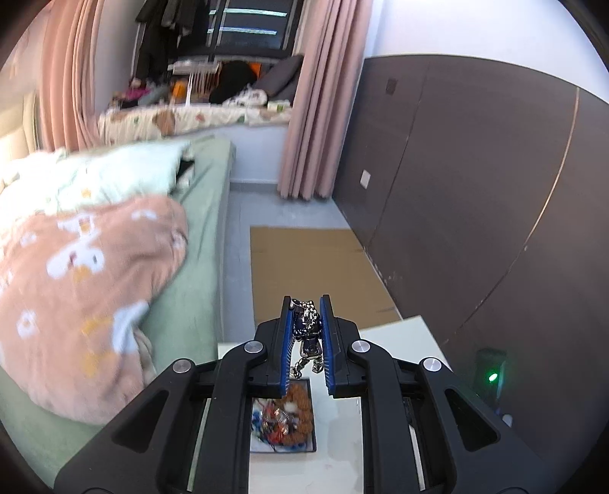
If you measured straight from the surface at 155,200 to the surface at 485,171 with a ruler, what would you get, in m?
1.063 meters.
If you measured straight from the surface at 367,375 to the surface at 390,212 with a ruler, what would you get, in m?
1.221 meters.
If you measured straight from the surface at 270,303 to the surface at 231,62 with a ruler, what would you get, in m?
1.867 meters.
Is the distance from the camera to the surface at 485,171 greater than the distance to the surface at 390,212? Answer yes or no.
No.
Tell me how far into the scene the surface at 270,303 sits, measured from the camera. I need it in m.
1.014 meters.
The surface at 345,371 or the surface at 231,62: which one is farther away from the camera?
The surface at 231,62.
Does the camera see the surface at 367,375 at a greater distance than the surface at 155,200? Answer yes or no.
No.
